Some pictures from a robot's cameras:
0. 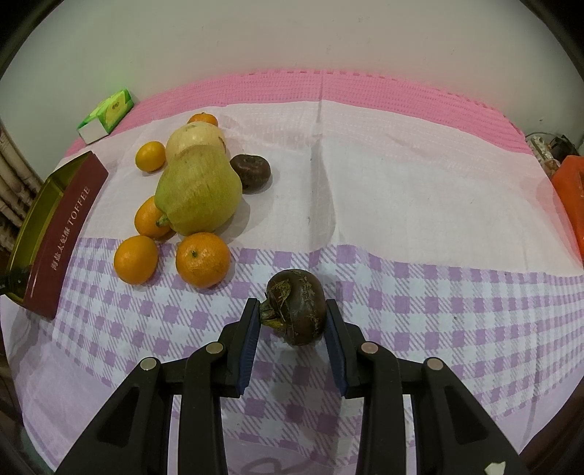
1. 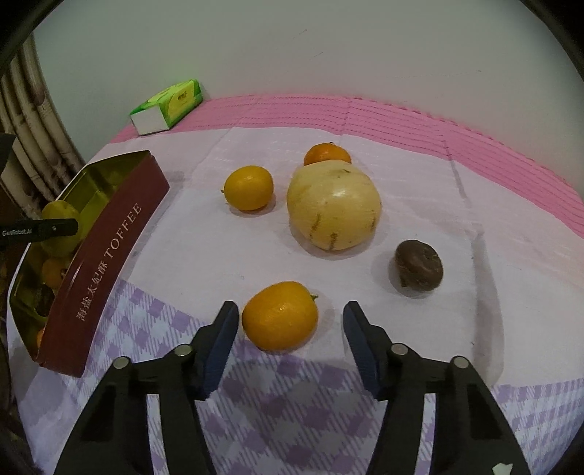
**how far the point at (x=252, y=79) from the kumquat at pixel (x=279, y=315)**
41.9 cm

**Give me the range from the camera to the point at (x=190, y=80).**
33.5 cm

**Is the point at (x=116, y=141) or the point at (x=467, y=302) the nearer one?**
the point at (x=467, y=302)

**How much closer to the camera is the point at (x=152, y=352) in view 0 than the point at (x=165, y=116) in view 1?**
17.1 cm

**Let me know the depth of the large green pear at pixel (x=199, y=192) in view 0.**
12.6 cm

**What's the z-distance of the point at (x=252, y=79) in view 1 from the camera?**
32.8 cm

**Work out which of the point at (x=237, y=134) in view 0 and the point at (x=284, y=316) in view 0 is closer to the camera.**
the point at (x=284, y=316) in view 0

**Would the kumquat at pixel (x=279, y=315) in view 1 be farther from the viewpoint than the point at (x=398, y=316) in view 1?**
no

